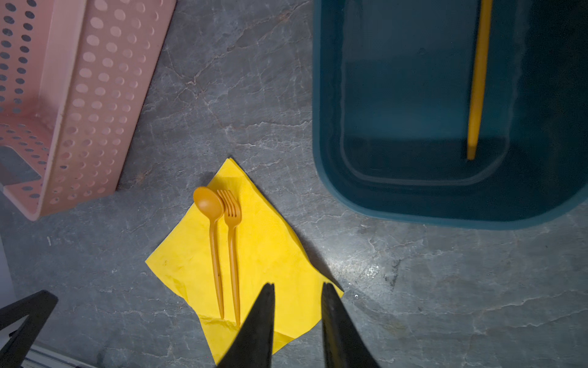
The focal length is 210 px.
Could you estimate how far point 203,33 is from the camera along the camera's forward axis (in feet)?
0.769

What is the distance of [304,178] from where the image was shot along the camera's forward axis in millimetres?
226

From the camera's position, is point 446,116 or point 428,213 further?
point 446,116

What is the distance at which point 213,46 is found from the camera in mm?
233

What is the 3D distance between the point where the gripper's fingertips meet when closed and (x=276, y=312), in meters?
0.193

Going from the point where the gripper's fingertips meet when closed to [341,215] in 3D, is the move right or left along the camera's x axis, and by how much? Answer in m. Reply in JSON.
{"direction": "right", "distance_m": 0.048}

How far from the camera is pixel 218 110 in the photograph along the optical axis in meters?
0.243

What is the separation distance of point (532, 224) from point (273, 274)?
8.93 inches

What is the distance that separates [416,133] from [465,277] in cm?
13.8

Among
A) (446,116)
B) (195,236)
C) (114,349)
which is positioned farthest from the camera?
(114,349)

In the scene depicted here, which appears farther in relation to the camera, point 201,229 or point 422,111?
point 201,229

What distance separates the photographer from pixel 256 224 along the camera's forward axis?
0.815 feet

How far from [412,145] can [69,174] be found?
0.371 meters

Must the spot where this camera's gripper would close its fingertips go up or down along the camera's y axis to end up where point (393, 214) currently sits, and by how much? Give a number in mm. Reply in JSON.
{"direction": "up", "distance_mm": 27}

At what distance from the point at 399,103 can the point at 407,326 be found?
0.215 meters

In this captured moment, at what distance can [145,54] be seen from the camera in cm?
23.5

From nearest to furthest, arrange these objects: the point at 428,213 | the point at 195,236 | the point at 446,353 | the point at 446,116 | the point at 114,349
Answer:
the point at 428,213 < the point at 446,116 < the point at 446,353 < the point at 195,236 < the point at 114,349

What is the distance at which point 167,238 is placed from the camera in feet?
0.943

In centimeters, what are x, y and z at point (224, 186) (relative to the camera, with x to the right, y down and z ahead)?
(-8.9, 1.1, 25.3)

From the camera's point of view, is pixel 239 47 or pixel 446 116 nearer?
pixel 446 116

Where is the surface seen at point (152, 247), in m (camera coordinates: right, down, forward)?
(-0.216, 0.099, 0.307)

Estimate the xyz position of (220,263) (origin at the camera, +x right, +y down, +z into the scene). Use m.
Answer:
(-0.102, 0.106, 0.271)

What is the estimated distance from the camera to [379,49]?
0.185 m

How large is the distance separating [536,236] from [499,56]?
0.478 feet

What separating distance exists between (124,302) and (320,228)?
0.364 meters

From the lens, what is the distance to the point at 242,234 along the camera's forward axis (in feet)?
0.839

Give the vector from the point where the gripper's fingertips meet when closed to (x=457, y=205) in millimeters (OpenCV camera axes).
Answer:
(119, -31, 57)
